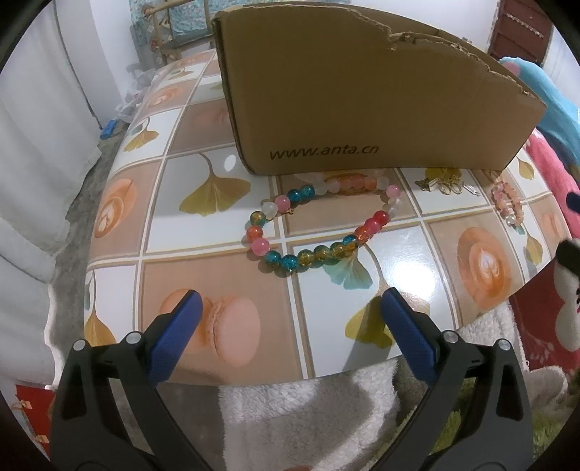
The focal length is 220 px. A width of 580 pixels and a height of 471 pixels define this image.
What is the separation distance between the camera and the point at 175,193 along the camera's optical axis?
0.487ft

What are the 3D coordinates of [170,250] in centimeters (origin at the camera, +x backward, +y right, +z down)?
(-12.6, -7.7, 1.3)

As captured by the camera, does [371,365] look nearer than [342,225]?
Yes

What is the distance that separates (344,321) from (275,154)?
10.5 centimetres

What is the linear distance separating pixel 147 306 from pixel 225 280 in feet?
0.177

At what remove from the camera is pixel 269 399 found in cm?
8.7

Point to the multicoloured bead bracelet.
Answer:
(319, 232)

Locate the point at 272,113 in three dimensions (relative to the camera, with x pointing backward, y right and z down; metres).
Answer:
(-0.105, -0.010, -0.061)

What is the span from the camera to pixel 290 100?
0.328 feet

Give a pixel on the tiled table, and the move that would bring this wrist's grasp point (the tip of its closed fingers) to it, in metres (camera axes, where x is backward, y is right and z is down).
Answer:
[152, 203], offset (-0.014, -0.105, -0.055)

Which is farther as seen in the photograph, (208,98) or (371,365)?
(208,98)

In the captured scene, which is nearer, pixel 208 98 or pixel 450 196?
pixel 450 196

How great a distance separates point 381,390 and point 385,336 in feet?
0.103

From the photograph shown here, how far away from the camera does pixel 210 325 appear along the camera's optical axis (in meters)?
0.105

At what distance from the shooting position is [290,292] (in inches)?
4.53

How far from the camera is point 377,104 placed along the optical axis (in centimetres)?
10.8

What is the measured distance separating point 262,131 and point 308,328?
109mm

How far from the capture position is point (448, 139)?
13.7cm

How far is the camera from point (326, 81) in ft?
0.301
